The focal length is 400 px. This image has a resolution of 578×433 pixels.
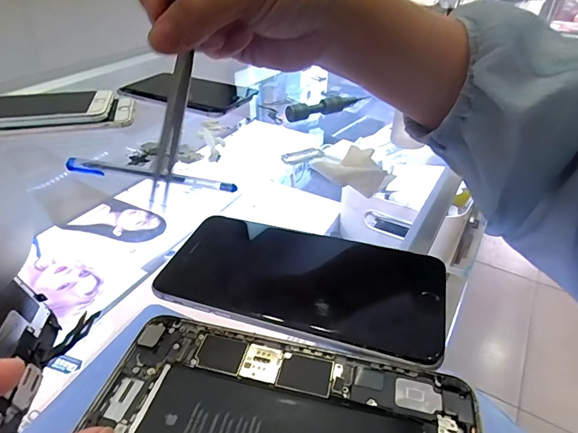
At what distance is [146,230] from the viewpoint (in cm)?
62.9

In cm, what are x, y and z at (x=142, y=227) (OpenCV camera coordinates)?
(-23.5, 1.8, 63.7)

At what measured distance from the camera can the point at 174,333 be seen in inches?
7.82

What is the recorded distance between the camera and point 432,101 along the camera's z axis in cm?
25.5

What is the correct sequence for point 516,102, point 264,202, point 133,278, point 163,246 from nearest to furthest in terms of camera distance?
point 516,102 → point 133,278 → point 163,246 → point 264,202

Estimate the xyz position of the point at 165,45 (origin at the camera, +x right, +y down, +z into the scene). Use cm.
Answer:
(-5.8, -8.1, 18.7)

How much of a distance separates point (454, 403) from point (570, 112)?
174 millimetres

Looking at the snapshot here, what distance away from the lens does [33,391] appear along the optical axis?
0.170m

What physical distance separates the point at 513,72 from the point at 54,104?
0.449 meters

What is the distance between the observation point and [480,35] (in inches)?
8.88

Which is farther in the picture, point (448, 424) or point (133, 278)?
point (133, 278)

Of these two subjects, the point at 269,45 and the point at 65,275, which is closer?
the point at 269,45

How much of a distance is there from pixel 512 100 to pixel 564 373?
1.126 m

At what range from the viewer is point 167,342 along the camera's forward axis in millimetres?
195

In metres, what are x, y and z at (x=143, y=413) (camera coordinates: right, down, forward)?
(-0.062, 0.083, 0.168)

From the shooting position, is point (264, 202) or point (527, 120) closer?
point (527, 120)

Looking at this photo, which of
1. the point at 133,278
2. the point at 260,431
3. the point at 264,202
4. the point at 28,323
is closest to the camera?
the point at 260,431

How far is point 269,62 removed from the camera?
9.18 inches

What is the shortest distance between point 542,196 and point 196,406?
0.261m

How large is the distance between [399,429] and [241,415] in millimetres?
65

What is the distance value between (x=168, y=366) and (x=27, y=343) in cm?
6.4

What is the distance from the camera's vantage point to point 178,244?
60.3cm

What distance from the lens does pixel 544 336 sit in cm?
103.3
